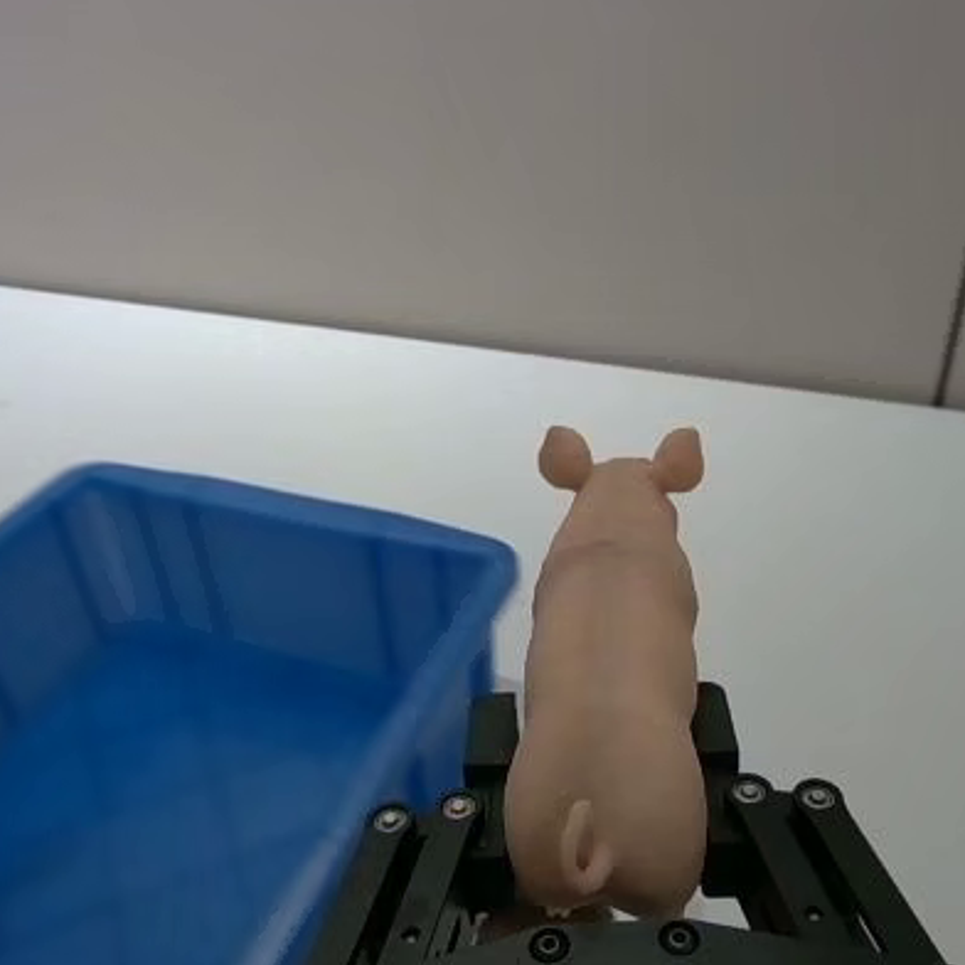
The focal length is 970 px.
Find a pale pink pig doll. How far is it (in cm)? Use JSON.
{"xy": [604, 816], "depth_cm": 13.6}
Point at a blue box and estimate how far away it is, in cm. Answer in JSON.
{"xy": [89, 769], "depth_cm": 32.7}
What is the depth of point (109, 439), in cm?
51.3
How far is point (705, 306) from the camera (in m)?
0.552
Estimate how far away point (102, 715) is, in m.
0.346
